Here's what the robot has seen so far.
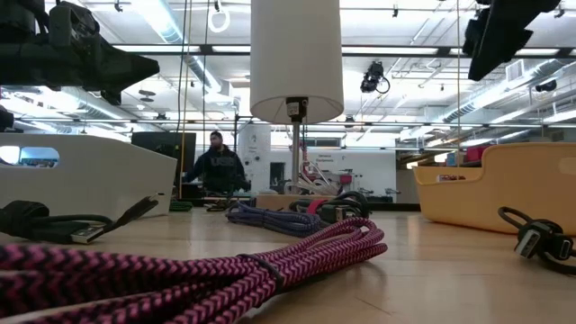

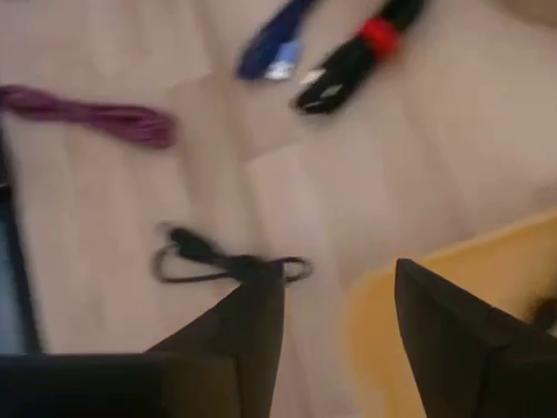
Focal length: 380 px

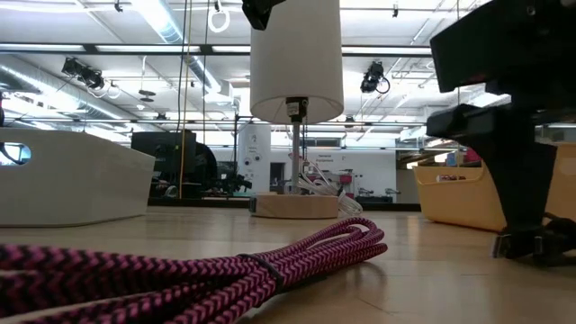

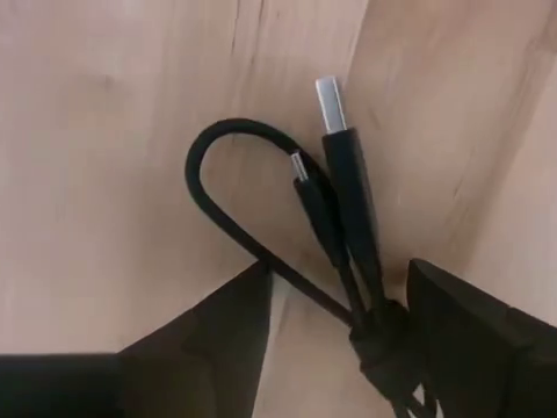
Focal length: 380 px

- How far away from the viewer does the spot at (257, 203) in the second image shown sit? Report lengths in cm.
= 28.1
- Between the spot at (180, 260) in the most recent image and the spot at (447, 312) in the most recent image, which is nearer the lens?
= spot at (447, 312) in the most recent image
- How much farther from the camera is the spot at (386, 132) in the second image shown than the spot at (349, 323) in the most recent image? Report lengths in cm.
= 15.8
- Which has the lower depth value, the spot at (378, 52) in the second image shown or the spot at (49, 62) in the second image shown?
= spot at (378, 52) in the second image shown
